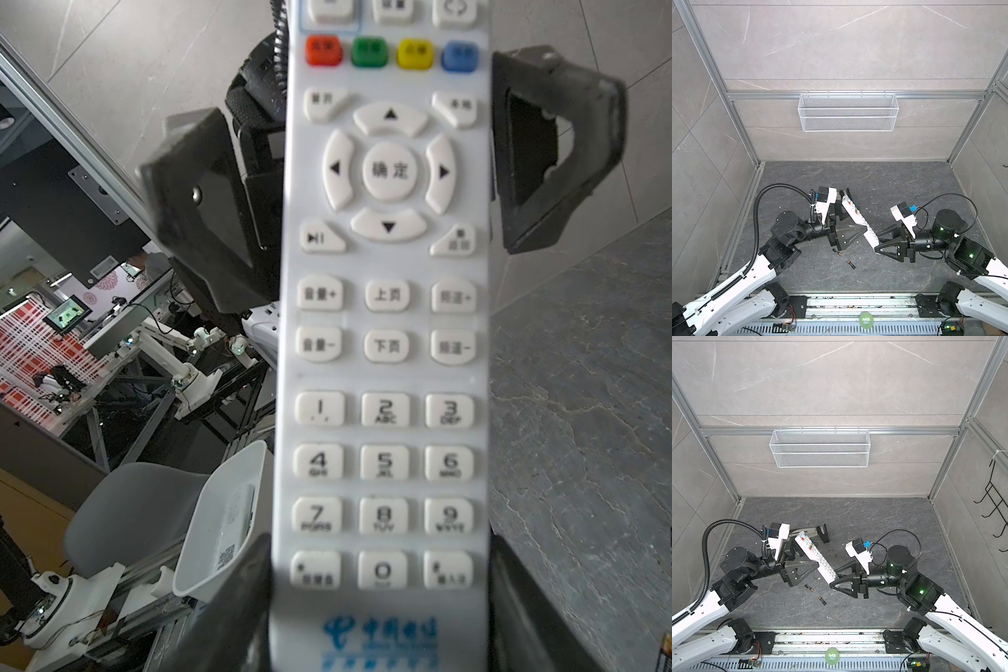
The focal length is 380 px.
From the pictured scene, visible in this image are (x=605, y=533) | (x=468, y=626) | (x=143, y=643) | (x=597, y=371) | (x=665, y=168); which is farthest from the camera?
(x=143, y=643)

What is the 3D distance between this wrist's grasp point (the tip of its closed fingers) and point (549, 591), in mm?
350

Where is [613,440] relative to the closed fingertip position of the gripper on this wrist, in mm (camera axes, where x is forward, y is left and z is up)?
(287, -297, -58)

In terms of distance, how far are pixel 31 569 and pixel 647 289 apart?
1188mm

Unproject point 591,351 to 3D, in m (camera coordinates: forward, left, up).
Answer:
(0.477, -0.353, -0.020)

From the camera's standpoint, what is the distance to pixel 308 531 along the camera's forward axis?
0.074 metres

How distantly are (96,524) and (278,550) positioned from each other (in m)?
1.173

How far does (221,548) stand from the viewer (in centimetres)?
69.5

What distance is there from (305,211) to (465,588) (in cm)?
7.7

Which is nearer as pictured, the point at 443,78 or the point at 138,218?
the point at 443,78

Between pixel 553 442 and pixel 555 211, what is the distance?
41.6 centimetres

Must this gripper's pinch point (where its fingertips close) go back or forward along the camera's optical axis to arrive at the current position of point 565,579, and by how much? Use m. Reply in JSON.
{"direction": "forward", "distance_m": 0.234}

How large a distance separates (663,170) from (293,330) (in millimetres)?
849

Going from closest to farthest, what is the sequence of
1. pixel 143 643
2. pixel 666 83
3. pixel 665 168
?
pixel 666 83, pixel 665 168, pixel 143 643

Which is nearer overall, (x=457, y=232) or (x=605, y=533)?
(x=457, y=232)

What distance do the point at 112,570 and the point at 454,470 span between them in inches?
39.80

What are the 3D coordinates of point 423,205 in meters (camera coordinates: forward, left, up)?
(0.076, -0.018, 0.025)

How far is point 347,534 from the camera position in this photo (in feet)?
0.240

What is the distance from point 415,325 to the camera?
0.075 m

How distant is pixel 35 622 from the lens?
762 mm

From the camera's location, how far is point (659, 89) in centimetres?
55.6

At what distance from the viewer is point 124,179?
70.1cm

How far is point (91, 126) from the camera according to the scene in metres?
0.668

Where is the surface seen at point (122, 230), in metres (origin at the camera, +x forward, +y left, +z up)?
(0.861, 0.442, 0.209)

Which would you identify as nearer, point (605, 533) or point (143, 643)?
point (605, 533)

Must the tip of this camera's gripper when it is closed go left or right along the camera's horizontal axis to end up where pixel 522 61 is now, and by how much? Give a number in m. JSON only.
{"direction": "right", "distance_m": 0.039}

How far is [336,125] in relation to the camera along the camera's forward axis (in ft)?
0.254
